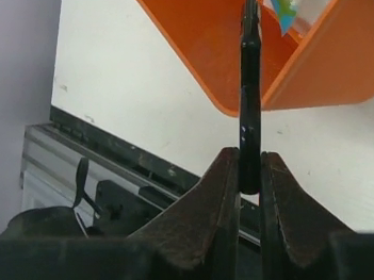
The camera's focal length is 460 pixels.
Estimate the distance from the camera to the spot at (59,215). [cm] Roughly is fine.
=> 39
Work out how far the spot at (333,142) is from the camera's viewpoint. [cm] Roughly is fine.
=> 32
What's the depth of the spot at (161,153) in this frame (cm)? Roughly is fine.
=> 47
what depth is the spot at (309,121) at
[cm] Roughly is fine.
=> 33
